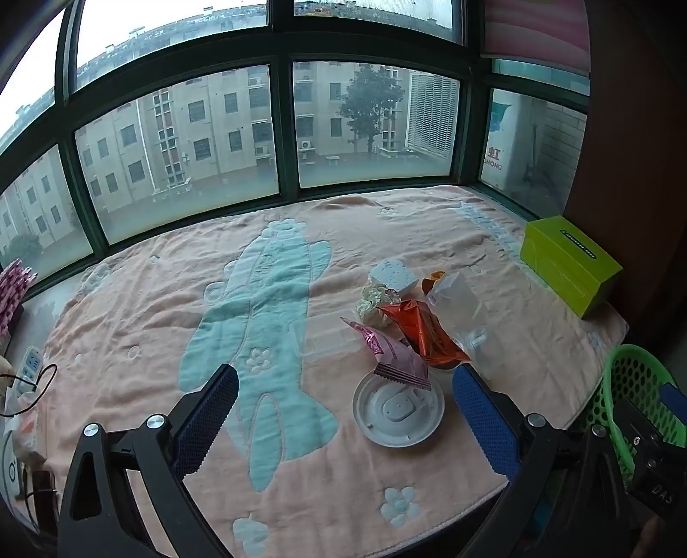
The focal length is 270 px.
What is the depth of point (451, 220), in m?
0.60
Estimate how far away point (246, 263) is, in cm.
47.6
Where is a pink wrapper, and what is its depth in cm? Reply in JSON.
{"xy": [399, 363], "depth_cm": 20.7}
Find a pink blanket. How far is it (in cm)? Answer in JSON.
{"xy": [275, 489], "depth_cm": 19.8}
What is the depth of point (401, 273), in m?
0.40
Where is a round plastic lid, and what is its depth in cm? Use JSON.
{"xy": [397, 415], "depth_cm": 25.0}
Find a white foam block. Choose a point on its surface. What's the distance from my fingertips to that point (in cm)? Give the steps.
Where the fingertips would meet: at (342, 361), depth ≈ 13.1 cm
White foam block: at (390, 274), depth ≈ 40.1 cm
Forward = object depth − fingertip depth = 40.1 − 13.1 = 27.0 cm
Right of the fingertips ≈ 7.3 cm
Down from the fingertips ≈ -6.3 cm
Straight-line distance = √(forward² + right² + down²) = √(27.0² + 7.3² + (-6.3)²) = 28.7 cm
